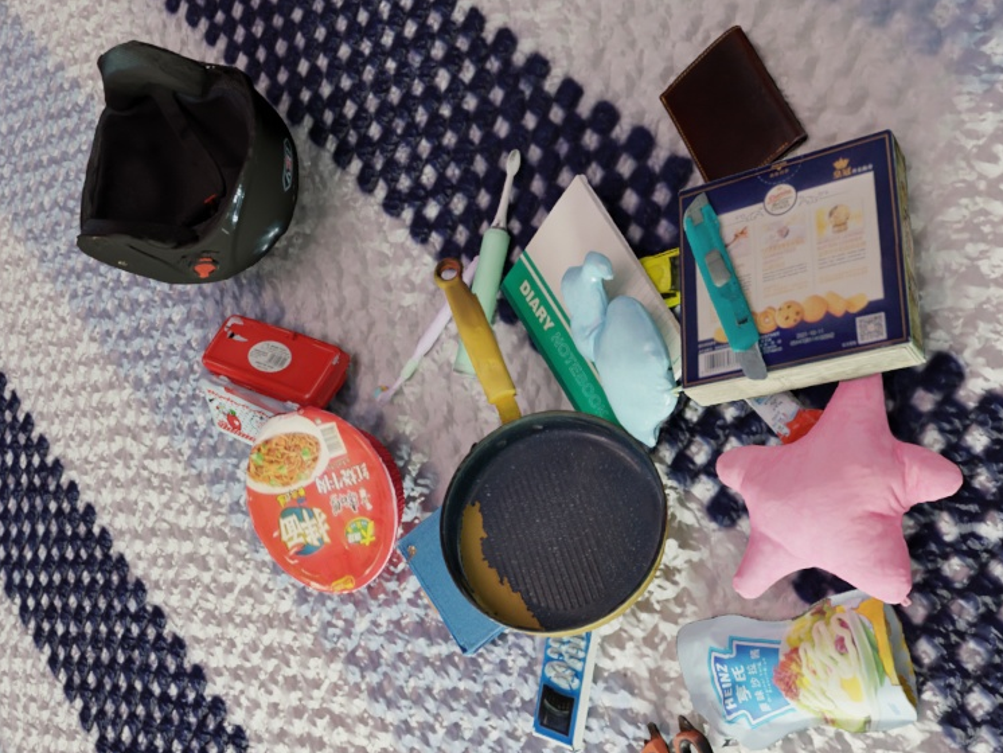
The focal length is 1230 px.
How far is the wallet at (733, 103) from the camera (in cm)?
104.3
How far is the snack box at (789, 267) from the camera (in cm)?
95.4
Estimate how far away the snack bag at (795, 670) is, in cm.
97.5
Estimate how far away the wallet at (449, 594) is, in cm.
117.5
